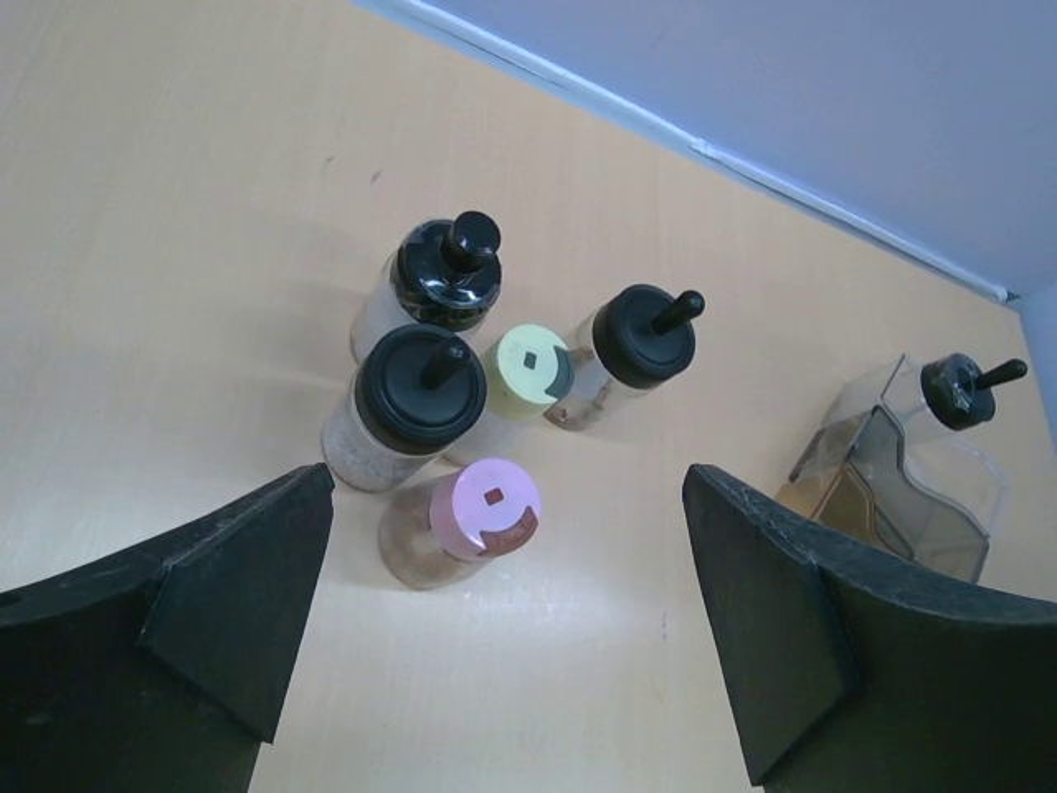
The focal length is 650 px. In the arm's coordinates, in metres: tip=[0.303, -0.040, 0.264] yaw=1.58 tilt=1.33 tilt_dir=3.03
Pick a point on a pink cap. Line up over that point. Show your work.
Pink cap: pixel (486, 504)
Going straight down, the gripper lands at: (322, 601)
Error right in the picture ≈ 0.054 m
Error up in the picture ≈ 0.036 m
Picture right, in the arm's axes = (cos(yaw), sin(yaw)) = (cos(1.58), sin(1.58)) = (-0.009, 1.000)
Picture up, in the arm's axes = (-sin(yaw), cos(yaw)) = (-1.000, -0.009)
Move = error right × picture right + error up × picture up = 0.054 × (-0.009, 1.000) + 0.036 × (-1.000, -0.009) = (-0.036, 0.054) m
New position = tip + move = (0.303, -0.040) + (-0.036, 0.054) = (0.267, 0.014) m
Distance to move = √((-0.036)² + 0.054²) = 0.065 m
Lined up to begin with (within 0.02 m)? 0.065 ≥ 0.02, so no
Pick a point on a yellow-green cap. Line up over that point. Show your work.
Yellow-green cap: pixel (526, 364)
Going straight down, the gripper lands at: (322, 601)
Error right in the picture ≈ 0.074 m
Error up in the picture ≈ 0.112 m
Picture right, in the arm's axes = (cos(yaw), sin(yaw)) = (cos(1.58), sin(1.58)) = (-0.009, 1.000)
Picture up, in the arm's axes = (-sin(yaw), cos(yaw)) = (-1.000, -0.009)
Move = error right × picture right + error up × picture up = 0.074 × (-0.009, 1.000) + 0.112 × (-1.000, -0.009) = (-0.113, 0.073) m
New position = tip + move = (0.303, -0.040) + (-0.113, 0.073) = (0.190, 0.033) m
Distance to move = √((-0.113)² + 0.073²) = 0.135 m
Lined up to begin with (within 0.02 m)? 0.135 ≥ 0.02, so no
